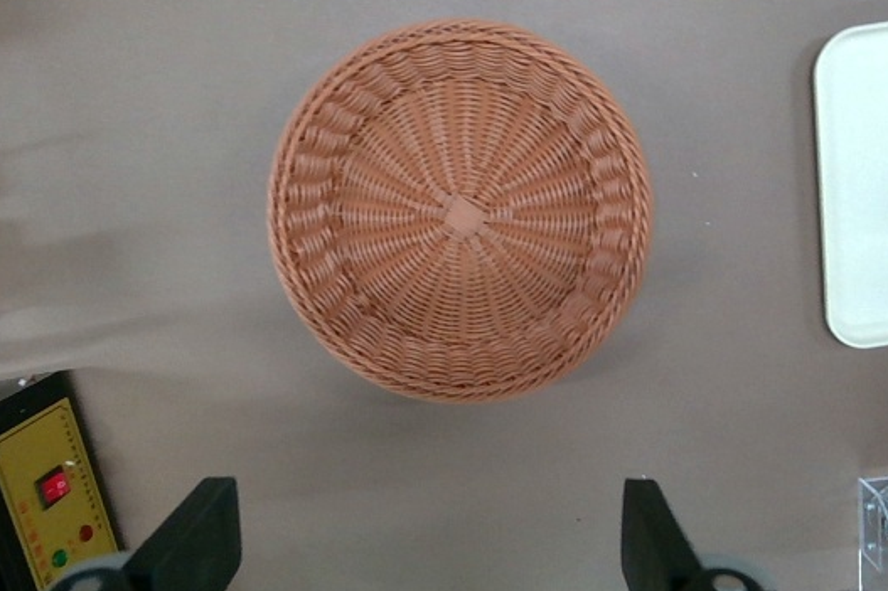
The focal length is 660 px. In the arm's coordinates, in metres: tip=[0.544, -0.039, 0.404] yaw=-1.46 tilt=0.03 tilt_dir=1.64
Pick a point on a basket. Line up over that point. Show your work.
Basket: at (464, 199)
Spot straight below the gripper: (480, 265)
Offset right in the picture ≈ -0.013 m
Offset up in the picture ≈ 0.056 m
Picture right, in the arm's axes = (cos(yaw), sin(yaw)) = (cos(-1.46), sin(-1.46)) = (0.111, -0.994)
Picture up, in the arm's axes = (-sin(yaw), cos(yaw)) = (0.994, 0.111)
Move = offset right × picture right + offset up × picture up = -0.013 × (0.111, -0.994) + 0.056 × (0.994, 0.111) = (0.054, 0.019) m
New position = tip + move = (0.544, -0.039) + (0.054, 0.019) = (0.598, -0.020) m
Length of the move = √(0.054² + 0.019²) = 0.057 m
Lined up before the move (within 0.02 m)? 0.057 ≥ 0.02, so no
